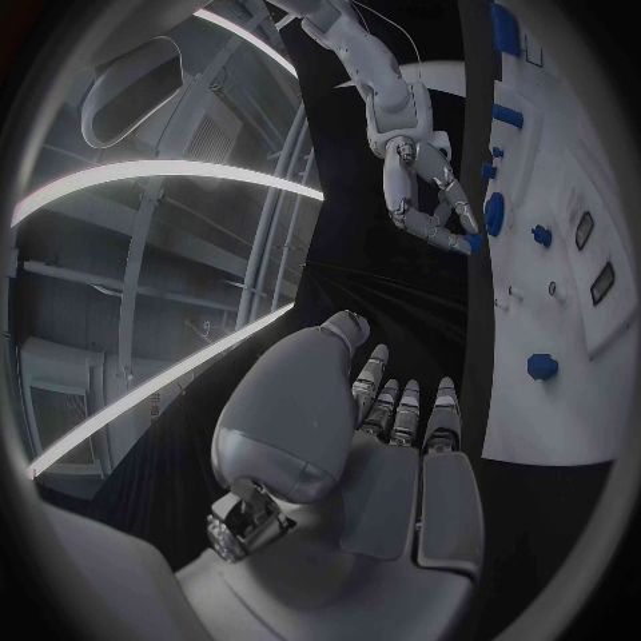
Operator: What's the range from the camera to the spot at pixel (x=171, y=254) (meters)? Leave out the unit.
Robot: 1.655
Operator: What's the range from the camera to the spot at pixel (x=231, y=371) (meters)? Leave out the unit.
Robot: 1.034
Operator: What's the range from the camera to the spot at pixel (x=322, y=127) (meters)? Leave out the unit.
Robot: 1.123
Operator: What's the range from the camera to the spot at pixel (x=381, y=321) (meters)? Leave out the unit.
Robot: 1.092
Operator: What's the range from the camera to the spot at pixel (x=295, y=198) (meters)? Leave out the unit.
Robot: 2.826
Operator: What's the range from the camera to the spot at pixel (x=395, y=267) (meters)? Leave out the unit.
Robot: 1.228
